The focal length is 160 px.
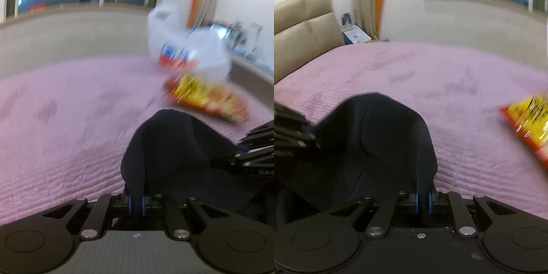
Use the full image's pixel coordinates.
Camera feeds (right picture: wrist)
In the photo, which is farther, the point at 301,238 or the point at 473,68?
the point at 473,68

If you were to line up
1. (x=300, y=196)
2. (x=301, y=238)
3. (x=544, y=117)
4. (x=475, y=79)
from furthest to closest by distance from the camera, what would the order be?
1. (x=475, y=79)
2. (x=544, y=117)
3. (x=300, y=196)
4. (x=301, y=238)

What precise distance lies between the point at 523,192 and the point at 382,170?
0.655 ft

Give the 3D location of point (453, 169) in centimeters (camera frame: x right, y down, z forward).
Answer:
(6.1, 4.6, 21.7)

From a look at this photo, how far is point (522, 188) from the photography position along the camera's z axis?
0.583ft

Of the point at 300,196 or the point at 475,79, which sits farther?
the point at 475,79

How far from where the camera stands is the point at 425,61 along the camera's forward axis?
542 millimetres

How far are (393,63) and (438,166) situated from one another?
0.472m

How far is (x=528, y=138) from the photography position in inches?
8.15

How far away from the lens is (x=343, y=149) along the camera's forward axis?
0.174 meters

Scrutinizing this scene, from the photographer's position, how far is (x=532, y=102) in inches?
8.68

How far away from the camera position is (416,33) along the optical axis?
50.95 inches

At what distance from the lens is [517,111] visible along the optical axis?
0.230 m

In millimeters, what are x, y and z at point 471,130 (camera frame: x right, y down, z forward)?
(110, -13, 269)

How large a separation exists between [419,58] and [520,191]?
579mm

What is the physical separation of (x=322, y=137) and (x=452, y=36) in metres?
1.426

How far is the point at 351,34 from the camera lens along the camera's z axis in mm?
1300
